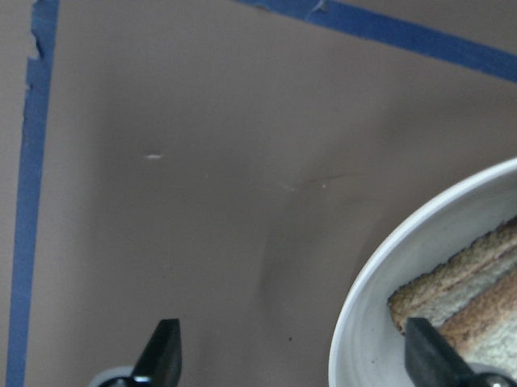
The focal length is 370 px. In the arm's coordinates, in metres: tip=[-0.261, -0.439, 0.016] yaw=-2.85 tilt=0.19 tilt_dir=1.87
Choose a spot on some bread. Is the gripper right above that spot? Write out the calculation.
Bread: pixel (467, 296)
Going straight down, the gripper lands at: (286, 296)
Offset right in the image ~ 0.077 m
Offset up in the image ~ 0.011 m
Image right, in the arm's axes = (cos(yaw), sin(yaw)) = (cos(-2.85), sin(-2.85)) = (-0.958, -0.287)
Image up, in the arm's axes = (-sin(yaw), cos(yaw)) = (0.287, -0.958)
Move = offset right * image right + offset up * image up = 0.077 * (-0.958, -0.287) + 0.011 * (0.287, -0.958) = (-0.071, -0.033) m
New position = tip + move = (-0.261, -0.439) + (-0.071, -0.033) = (-0.332, -0.472) m
Distance to move = sqrt((-0.071)**2 + (-0.033)**2) = 0.078 m
Lined up (within 0.02 m)? 0.078 >= 0.02, so no
